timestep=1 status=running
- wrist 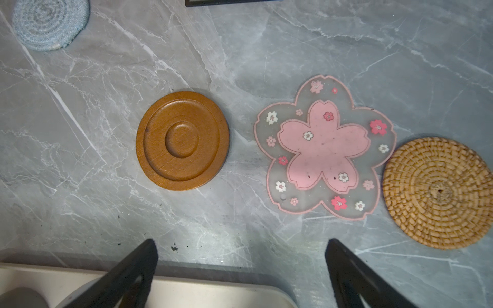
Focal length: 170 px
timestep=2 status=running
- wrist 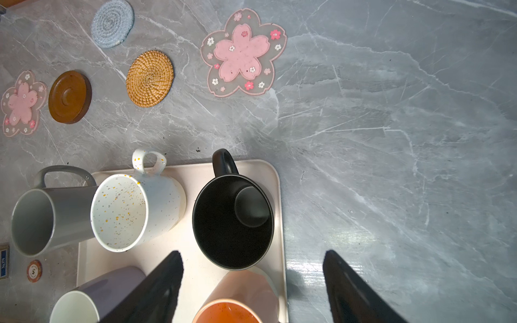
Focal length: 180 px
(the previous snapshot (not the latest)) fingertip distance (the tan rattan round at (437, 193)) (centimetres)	22.2
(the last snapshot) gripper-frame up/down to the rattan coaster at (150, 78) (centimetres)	up 5.6
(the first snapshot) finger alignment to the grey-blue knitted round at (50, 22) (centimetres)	left 25.6, up 12.7
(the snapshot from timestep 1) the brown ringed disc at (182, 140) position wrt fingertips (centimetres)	left 6.6, up 0.4, forward 12.7
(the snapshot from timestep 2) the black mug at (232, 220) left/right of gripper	left
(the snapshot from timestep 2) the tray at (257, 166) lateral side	right
